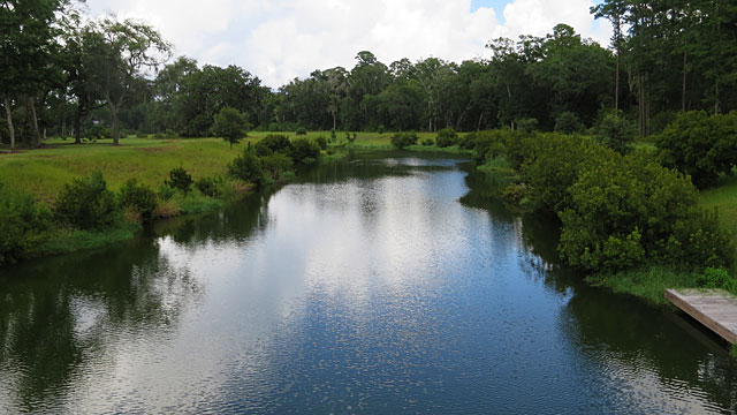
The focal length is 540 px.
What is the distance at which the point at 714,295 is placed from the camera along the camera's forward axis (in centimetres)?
1512

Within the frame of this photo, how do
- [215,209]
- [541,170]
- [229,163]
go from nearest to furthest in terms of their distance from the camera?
[541,170]
[215,209]
[229,163]

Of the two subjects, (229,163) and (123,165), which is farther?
(229,163)

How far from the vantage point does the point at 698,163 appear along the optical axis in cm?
2455

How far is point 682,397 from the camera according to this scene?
11195mm

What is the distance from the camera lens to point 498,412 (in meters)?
10.6

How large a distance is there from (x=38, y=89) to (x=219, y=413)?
4214 cm

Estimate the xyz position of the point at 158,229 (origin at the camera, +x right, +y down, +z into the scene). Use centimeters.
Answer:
(-1087, 116, 2784)

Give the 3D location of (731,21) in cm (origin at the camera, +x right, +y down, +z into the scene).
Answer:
(3021, -1546, 4478)

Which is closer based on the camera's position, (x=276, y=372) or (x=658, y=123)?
(x=276, y=372)

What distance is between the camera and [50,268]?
20656mm

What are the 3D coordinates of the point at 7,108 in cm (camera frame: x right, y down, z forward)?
(-2786, -760, 4156)

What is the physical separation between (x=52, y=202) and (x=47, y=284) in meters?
8.11

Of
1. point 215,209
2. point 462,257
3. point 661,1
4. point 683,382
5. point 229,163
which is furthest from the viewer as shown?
point 661,1

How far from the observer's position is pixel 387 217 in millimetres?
30891

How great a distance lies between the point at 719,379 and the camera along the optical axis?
38.9 ft

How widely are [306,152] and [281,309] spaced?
54983 mm

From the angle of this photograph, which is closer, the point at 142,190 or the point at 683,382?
the point at 683,382

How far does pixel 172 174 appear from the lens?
33.8 m

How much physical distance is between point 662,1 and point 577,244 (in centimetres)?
4881

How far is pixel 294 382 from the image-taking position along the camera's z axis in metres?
11.8

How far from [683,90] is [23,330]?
60.9 meters

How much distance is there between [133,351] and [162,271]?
7601 millimetres
